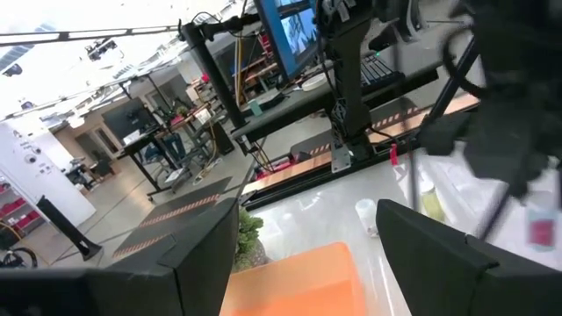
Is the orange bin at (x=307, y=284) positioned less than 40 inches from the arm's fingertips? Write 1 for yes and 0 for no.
1
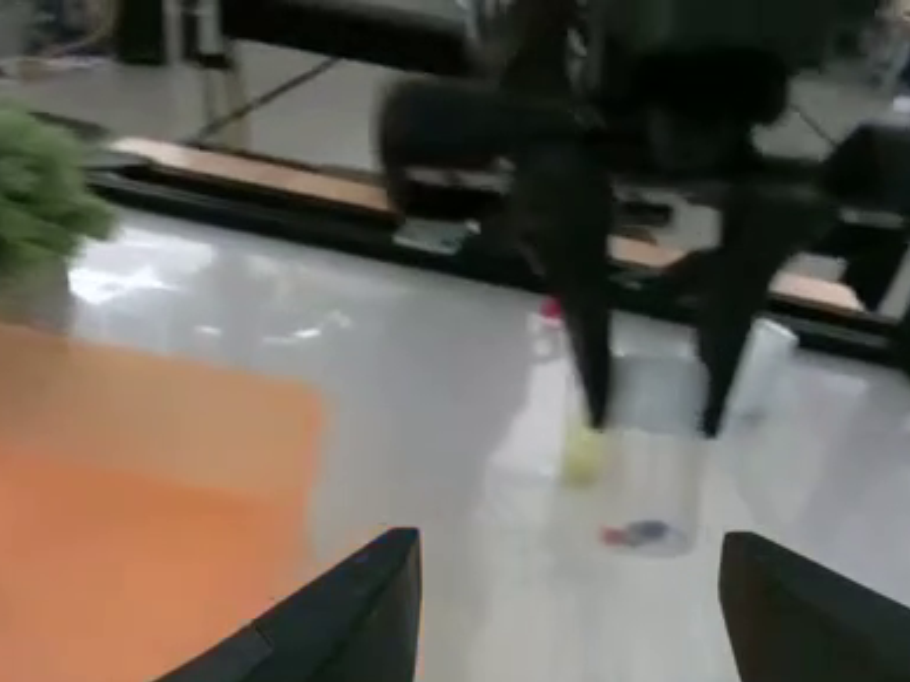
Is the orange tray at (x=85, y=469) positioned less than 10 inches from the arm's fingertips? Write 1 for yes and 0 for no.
0
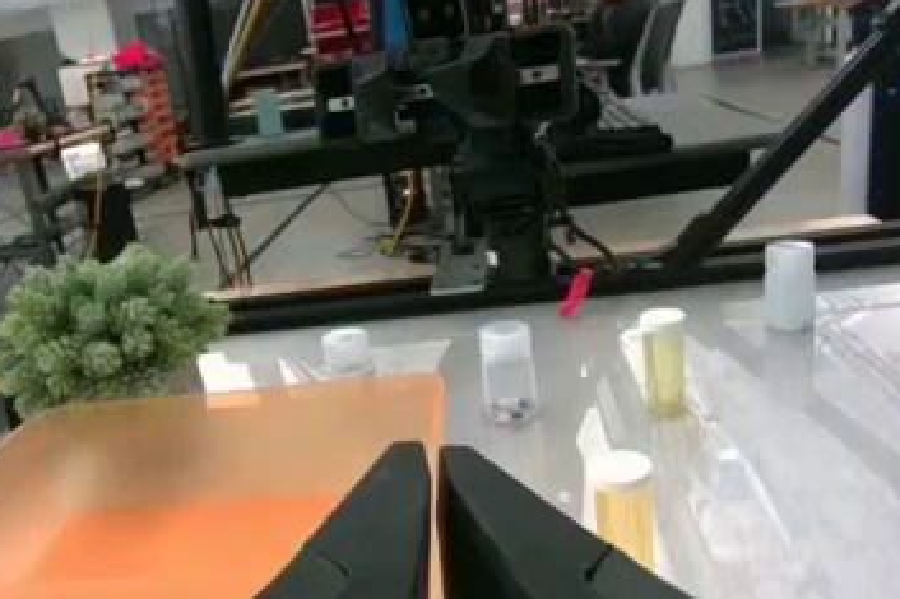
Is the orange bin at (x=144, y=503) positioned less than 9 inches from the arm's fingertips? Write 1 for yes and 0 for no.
0
